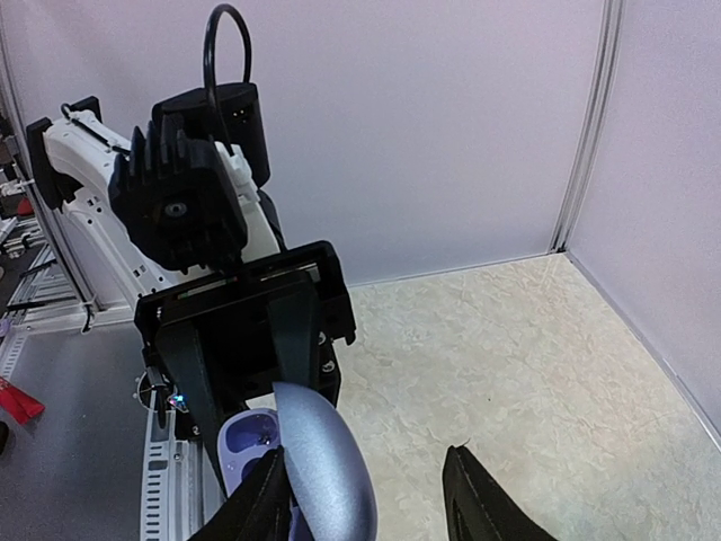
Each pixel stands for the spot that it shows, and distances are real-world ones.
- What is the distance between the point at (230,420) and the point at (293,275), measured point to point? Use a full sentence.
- Measured in 3D, the distance from the point at (230,420) to the point at (293,275) is 2.7 inches.
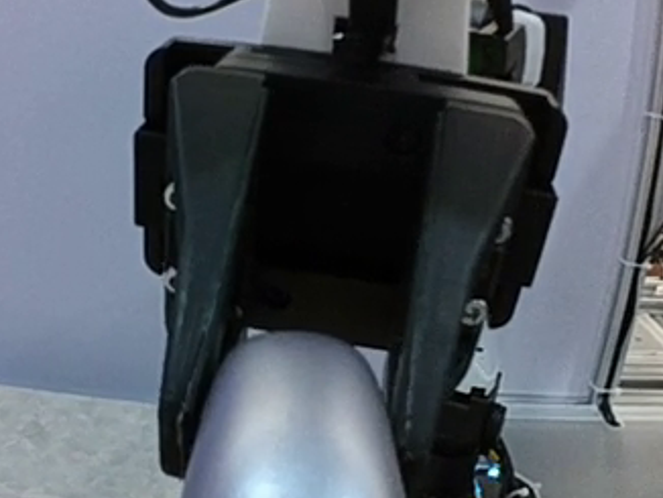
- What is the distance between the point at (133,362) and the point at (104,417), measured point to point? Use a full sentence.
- Measured in 3D, the distance from the point at (133,362) to the point at (104,417) is 4.2 inches.
